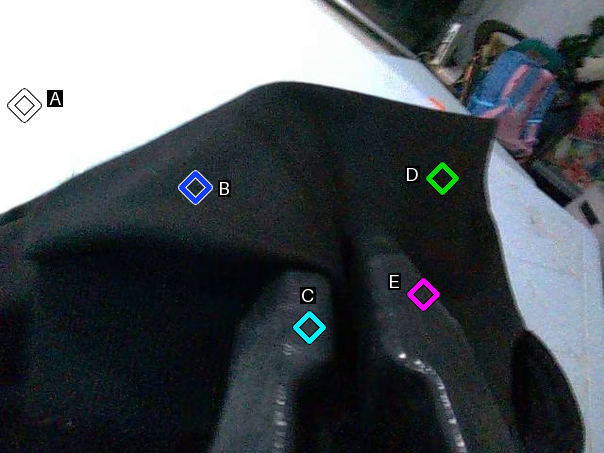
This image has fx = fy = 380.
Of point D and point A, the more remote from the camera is point A.
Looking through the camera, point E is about 7 centimeters away.
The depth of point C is 6 centimeters.
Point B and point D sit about 8 centimeters from each other.
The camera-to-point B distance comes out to 8 centimeters.
